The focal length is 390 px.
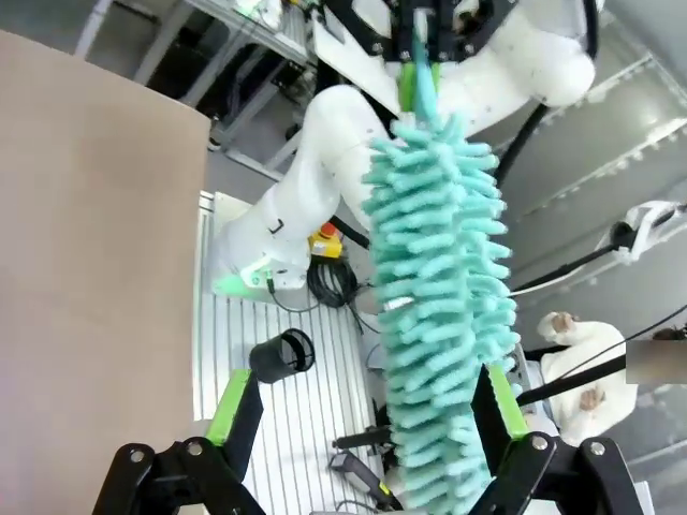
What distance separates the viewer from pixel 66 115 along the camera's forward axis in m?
0.523

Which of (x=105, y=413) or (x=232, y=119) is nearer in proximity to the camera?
(x=105, y=413)

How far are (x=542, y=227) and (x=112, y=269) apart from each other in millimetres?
2479

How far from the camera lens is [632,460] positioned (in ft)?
5.739

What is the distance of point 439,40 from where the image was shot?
210mm

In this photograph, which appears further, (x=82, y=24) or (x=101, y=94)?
(x=82, y=24)

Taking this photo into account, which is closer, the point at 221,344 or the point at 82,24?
the point at 221,344

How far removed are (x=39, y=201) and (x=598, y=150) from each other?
2.696 metres

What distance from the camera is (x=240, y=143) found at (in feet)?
7.434

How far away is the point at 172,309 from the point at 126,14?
2.302 m

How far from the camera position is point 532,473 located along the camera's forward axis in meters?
0.081

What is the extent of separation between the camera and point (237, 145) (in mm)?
2241

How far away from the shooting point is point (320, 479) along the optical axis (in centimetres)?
63.5

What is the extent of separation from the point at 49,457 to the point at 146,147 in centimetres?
56.5

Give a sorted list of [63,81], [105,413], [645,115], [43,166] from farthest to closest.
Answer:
1. [645,115]
2. [63,81]
3. [43,166]
4. [105,413]

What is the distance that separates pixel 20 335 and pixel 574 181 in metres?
2.685

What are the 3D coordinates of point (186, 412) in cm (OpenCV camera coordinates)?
(-22.4, 18.3, 47.2)

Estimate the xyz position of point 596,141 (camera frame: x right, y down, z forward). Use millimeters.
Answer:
(1578, -881, 2047)

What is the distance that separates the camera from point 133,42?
167.0cm

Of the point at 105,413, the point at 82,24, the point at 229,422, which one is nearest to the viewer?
the point at 229,422

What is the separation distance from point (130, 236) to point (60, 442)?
0.330 m

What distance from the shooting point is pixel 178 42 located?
1734 millimetres

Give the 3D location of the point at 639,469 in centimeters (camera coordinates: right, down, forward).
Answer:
(177.6, 118.4, 170.4)
